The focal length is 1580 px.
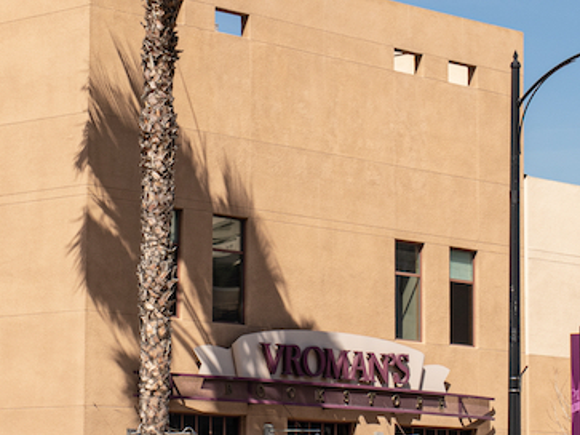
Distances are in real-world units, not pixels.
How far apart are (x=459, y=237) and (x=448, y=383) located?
3.03 meters

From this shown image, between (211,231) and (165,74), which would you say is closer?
(165,74)

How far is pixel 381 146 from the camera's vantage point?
103ft

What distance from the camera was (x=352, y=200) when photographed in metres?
30.7

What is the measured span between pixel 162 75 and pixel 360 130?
7.78 metres

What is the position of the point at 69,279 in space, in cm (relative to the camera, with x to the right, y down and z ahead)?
(-370, 103, 2642)

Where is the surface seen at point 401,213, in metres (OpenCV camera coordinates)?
(2.22, -0.08, 31.52)

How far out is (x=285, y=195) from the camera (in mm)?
29561

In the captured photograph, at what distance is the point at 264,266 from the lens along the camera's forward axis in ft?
95.3

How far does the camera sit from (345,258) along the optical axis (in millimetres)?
30374

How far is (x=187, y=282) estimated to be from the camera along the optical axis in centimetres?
2800

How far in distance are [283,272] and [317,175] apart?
211 centimetres

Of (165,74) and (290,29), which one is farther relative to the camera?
(290,29)

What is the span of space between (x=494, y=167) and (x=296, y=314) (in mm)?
6456

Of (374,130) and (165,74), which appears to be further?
(374,130)

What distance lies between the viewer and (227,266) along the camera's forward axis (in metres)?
28.8

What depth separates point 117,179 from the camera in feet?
88.7

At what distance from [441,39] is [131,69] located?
26.1ft

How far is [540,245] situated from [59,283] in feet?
39.1

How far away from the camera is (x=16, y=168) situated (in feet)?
89.9

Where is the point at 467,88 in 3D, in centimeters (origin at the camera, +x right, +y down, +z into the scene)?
(369, -267, 3311)
